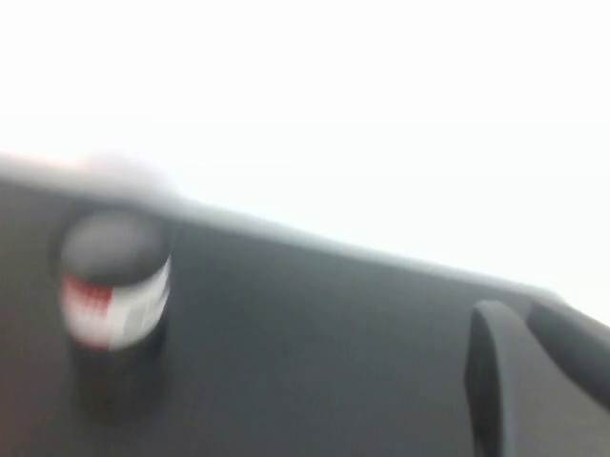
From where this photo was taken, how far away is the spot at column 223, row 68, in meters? 0.50
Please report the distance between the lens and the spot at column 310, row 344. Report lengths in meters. 0.52
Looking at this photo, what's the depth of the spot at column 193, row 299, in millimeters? 533
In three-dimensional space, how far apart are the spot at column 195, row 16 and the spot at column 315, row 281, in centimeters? 27
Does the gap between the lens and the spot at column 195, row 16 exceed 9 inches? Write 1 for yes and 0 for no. 1
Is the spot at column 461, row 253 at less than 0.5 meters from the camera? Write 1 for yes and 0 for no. 0
